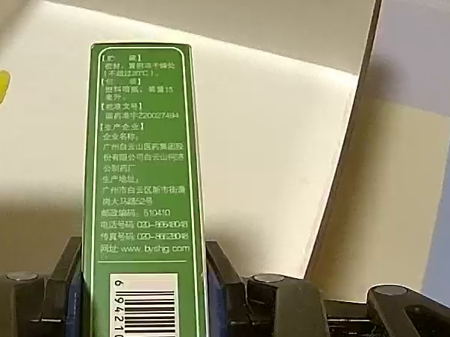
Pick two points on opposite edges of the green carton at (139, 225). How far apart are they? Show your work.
Actual span ≈ 2.7 cm
Endpoints: (83, 226), (202, 224)
Apparent span = √((202 - 83)² + (226 - 224)²) = 119 px
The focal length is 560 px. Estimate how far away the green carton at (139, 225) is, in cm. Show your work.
Distance = focal length × actual span / apparent span = 560 × 2.7 / 119 = 12.7 cm
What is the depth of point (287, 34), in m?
0.30
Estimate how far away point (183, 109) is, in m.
0.14
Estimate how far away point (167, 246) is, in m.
0.12
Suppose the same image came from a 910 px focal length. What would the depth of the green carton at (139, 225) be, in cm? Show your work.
Distance = focal length × actual span / apparent span = 910 × 2.7 / 119 = 20.6 cm
